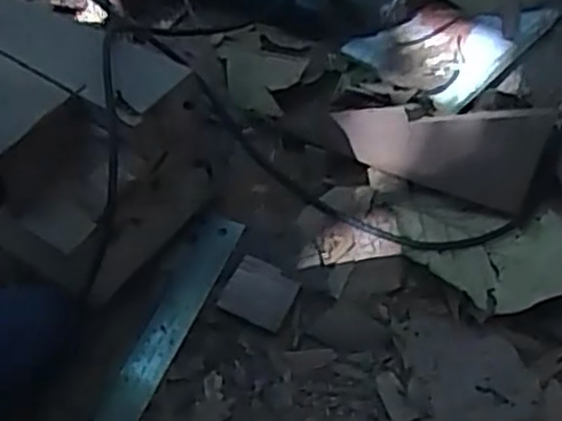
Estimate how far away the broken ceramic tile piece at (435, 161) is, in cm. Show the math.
Opposite edges: (331, 116), (558, 117)
Physical size ≈ 21.4 cm
Size in pixels = √((558 − 331)² + (117 − 116)²) = 227 px
Focal length ≈ 750 px
Depth = focal length × physical size / size in pixels = 750 × 21.4 / 227 = 70.7 cm
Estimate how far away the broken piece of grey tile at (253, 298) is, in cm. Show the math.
Opposite edges: (228, 279), (290, 310)
Physical size ≈ 6.1 cm
Size in pixels = √((290 − 228)² + (310 − 279)²) = 69 px
Depth = focal length × physical size / size in pixels = 750 × 6.1 / 69 = 66.3 cm
